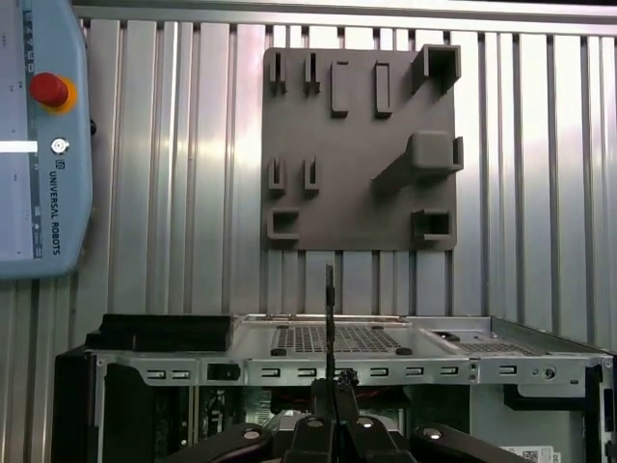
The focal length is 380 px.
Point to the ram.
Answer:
[331, 313]

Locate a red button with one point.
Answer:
(48, 90)

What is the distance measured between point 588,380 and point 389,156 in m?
0.259

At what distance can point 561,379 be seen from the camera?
0.783 ft

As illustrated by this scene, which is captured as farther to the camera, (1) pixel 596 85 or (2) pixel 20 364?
(1) pixel 596 85

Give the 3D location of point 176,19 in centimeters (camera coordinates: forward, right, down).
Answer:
(41.4, -14.2, -23.7)

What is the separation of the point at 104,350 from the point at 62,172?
0.206m

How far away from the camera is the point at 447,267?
1.350 feet

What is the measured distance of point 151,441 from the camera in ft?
1.209

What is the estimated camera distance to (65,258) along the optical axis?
356mm

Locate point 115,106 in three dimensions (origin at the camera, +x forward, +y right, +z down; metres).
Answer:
(0.406, -0.206, -0.139)

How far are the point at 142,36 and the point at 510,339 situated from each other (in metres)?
0.489

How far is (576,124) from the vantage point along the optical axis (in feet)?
1.390

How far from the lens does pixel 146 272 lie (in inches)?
15.70

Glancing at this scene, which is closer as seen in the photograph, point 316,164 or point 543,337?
point 543,337

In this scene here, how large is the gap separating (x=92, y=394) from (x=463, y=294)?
35.0 cm

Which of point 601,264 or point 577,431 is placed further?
point 601,264

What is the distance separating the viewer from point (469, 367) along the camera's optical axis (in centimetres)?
23.6

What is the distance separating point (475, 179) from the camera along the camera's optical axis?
0.416 m
